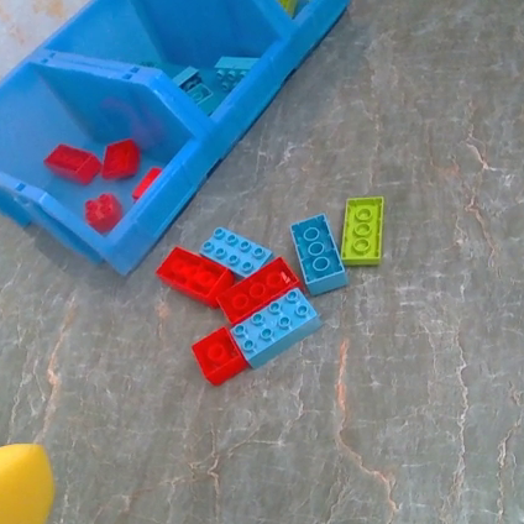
Given a 0.7 in finger opening, is the light blue brick located at (288, 318) narrow enough?
A: Yes B: No
=> B: No
What should the robot do to move the red lego located at (274, 279) to where the light blue brick located at (288, 318) is? Give the distances along the camera's left/right, up/down and forward/back.
A: 0 in to the right / 1 in down / 1 in back B: 0 in to the right / 1 in up / 1 in back
=> A: 0 in to the right / 1 in down / 1 in back
